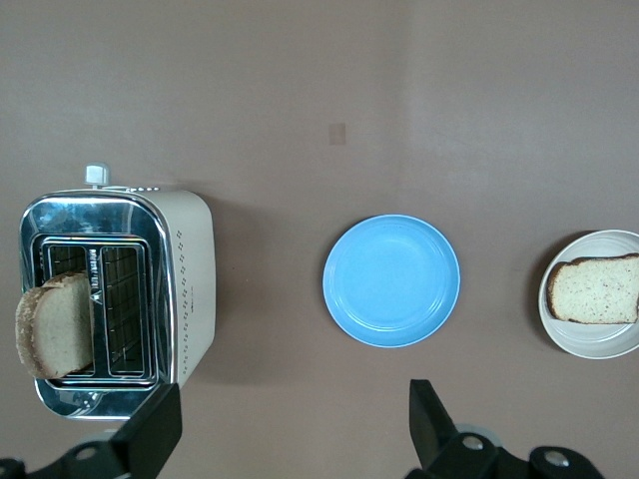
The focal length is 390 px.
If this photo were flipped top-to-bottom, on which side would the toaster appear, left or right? Left.
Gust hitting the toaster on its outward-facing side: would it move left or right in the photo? Right.
